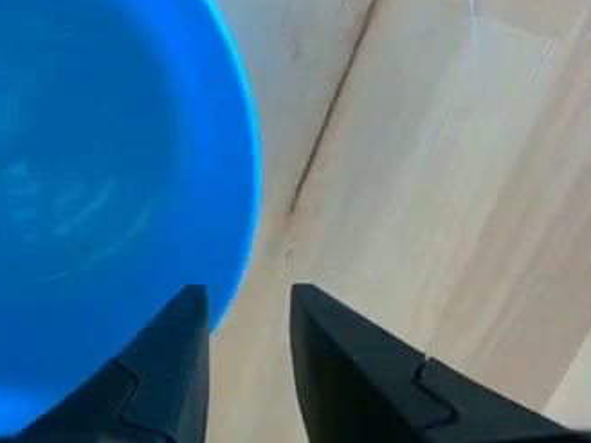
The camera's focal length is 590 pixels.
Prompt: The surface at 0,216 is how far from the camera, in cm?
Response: 14.4 centimetres.

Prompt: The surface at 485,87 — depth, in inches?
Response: 6.0 inches.

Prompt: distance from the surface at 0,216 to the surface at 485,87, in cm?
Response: 12.8 centimetres.

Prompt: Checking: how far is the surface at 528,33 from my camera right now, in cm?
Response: 15.1 centimetres.

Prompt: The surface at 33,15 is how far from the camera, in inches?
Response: 5.1 inches.

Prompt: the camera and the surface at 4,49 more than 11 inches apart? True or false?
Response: False.

